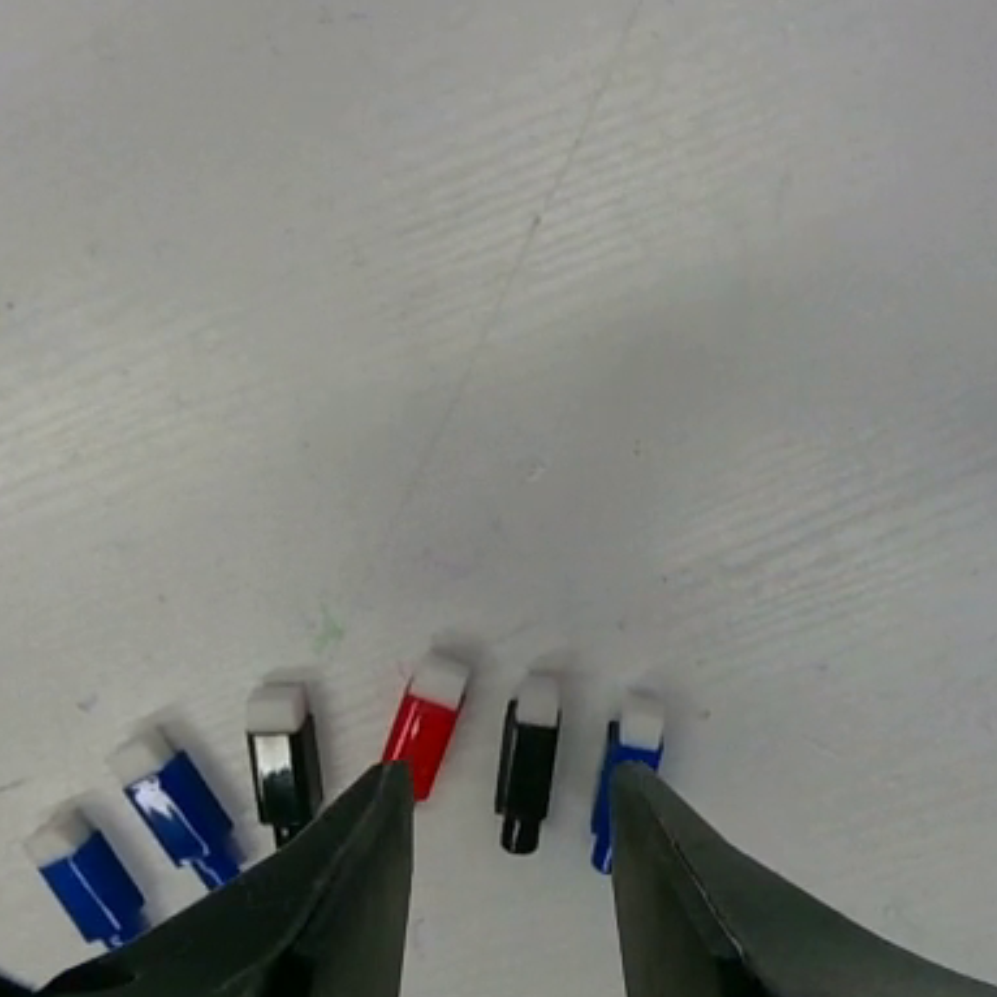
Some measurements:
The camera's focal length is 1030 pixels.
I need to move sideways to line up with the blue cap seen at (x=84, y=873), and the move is 102 mm left.
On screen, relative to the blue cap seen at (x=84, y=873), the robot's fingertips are higher.
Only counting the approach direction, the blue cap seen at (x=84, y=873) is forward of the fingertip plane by 25 mm.
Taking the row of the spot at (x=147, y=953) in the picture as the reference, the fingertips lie above it.
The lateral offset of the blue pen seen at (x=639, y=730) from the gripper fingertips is 28 mm right.
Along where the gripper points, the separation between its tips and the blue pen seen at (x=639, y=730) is 42 mm.
